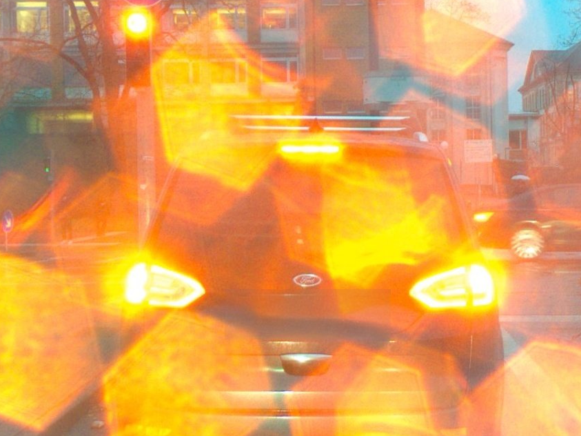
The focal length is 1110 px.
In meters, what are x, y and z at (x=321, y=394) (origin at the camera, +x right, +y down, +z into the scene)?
(0.13, 0.70, 4.68)

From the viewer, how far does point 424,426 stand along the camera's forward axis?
470 cm

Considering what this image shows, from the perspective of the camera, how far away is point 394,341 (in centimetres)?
470

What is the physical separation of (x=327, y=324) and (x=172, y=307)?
2.33 feet

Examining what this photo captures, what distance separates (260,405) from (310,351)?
294 millimetres

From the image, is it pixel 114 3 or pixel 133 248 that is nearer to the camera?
pixel 133 248

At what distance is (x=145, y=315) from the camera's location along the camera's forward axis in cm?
474

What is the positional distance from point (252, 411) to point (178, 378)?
0.34 meters

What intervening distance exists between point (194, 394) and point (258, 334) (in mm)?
356

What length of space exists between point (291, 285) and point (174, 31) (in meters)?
8.47

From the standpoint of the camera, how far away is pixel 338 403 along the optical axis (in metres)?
4.60

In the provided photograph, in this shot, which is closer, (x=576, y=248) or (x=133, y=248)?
(x=133, y=248)

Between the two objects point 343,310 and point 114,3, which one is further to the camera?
point 114,3

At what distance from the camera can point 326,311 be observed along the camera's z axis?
4735 millimetres

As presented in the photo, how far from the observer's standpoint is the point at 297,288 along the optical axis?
473cm

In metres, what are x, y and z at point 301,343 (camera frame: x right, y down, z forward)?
(0.05, 0.50, 4.71)

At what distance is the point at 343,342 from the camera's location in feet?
15.5

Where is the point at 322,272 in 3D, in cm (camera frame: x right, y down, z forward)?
(14, 22, 474)

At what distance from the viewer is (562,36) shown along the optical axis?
1532 cm

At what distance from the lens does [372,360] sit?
15.4 ft

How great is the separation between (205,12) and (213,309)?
8.49 m
